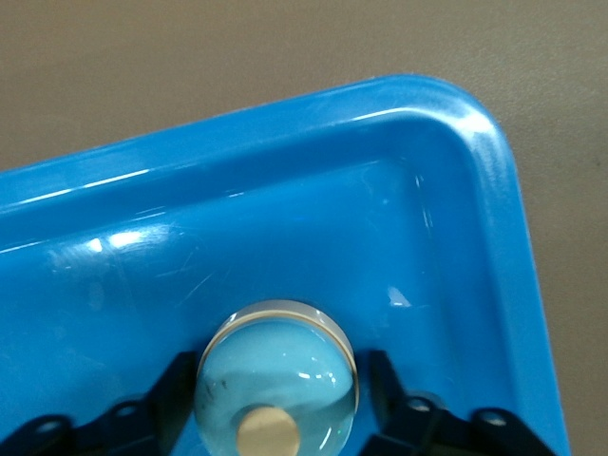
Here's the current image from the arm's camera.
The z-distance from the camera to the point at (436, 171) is 13.4 centimetres.
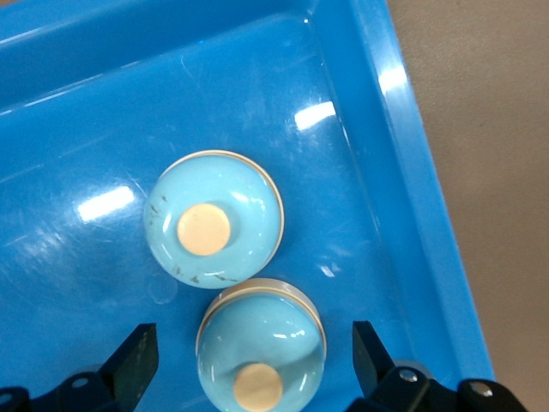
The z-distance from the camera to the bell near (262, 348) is 13.6 centimetres.
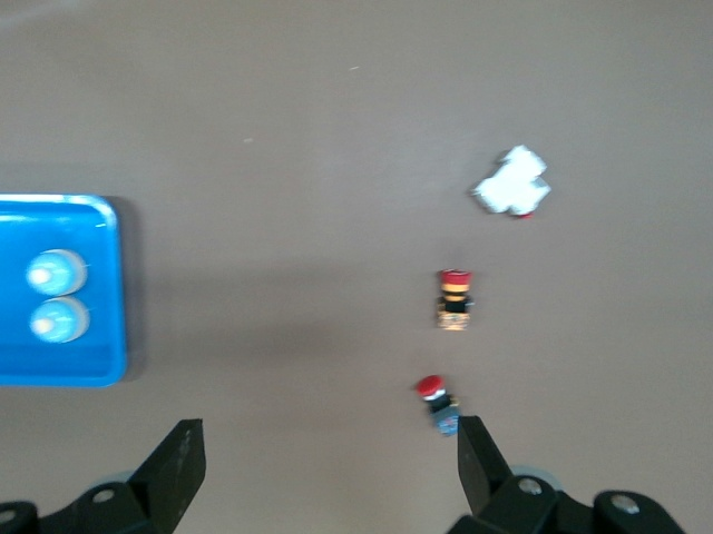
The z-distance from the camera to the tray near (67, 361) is 61.8 centimetres.
